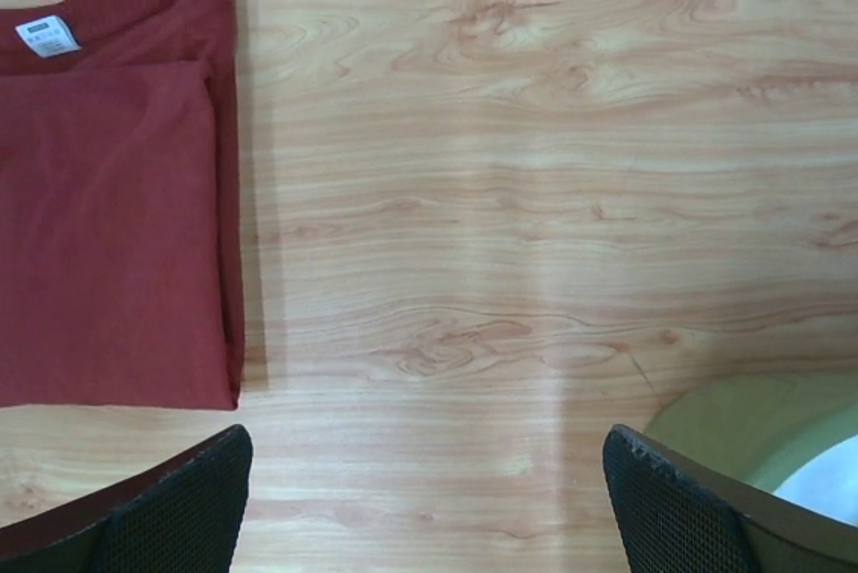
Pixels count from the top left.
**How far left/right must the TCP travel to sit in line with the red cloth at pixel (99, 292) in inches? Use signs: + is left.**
7.6

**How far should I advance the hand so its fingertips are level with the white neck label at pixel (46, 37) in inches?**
11.3

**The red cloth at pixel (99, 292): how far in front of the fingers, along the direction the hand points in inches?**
6.7

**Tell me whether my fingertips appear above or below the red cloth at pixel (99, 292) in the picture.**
below

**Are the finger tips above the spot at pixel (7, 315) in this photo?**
no

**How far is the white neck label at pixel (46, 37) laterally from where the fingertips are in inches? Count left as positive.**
9.0

